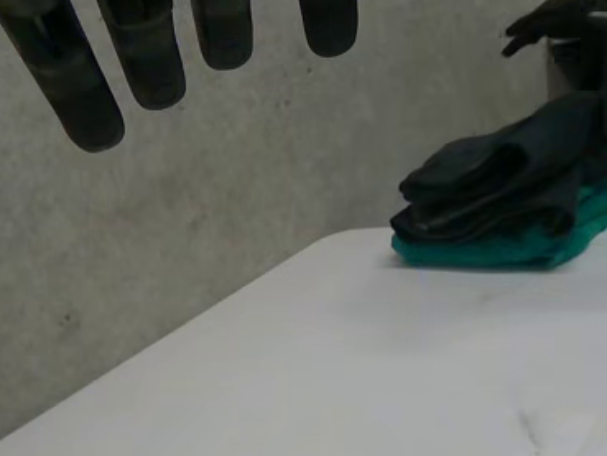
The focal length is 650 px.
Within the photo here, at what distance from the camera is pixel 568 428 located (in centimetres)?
38.1

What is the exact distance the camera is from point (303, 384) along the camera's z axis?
0.549 m

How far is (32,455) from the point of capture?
0.591 m

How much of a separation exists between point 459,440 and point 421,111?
3.002 ft

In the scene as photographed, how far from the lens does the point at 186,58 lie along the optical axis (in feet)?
2.790

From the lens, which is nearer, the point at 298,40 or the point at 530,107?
the point at 298,40

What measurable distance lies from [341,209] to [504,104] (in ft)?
2.088

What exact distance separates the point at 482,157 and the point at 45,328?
48.9cm

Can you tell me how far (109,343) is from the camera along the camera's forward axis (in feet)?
2.458

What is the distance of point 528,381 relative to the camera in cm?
44.3

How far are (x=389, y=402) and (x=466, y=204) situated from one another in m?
0.251

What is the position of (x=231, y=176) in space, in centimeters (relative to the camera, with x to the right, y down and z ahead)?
(-9.6, -6.8, 89.2)

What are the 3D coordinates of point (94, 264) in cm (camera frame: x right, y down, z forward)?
(-23.4, 4.2, 74.3)

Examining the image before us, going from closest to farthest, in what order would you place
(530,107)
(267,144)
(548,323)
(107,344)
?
(548,323) → (107,344) → (267,144) → (530,107)

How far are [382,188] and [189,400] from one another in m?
0.639

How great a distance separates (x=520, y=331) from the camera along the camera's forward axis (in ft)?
1.686

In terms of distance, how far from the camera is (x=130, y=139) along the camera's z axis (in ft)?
2.576

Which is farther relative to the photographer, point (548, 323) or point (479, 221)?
point (479, 221)

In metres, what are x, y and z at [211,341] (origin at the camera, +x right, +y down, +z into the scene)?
(-0.102, 0.127, 0.722)

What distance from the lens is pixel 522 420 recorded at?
0.404 metres

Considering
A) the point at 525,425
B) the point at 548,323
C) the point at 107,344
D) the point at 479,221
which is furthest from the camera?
the point at 107,344

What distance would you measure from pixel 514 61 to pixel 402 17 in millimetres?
450

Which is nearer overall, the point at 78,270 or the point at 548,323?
the point at 548,323
